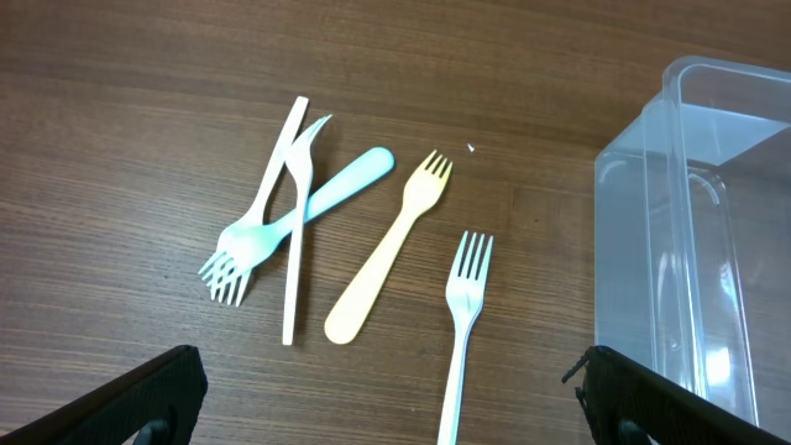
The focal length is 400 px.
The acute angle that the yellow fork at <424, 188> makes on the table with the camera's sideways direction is 61°.
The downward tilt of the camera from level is 70°.
